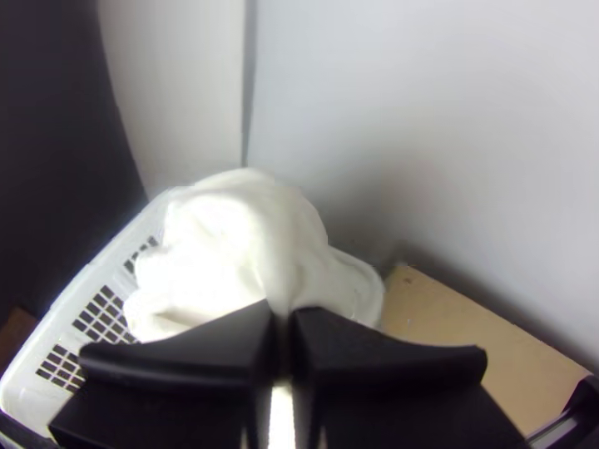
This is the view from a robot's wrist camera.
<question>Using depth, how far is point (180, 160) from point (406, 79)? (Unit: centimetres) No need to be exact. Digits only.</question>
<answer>69</answer>
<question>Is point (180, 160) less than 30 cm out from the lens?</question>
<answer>no</answer>
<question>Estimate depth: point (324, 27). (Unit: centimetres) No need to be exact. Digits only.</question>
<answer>37</answer>
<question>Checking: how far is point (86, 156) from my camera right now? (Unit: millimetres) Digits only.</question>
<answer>751</answer>
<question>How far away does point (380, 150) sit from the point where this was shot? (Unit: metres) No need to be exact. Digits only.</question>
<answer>0.48</answer>
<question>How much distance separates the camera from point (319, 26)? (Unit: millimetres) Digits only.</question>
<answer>373</answer>
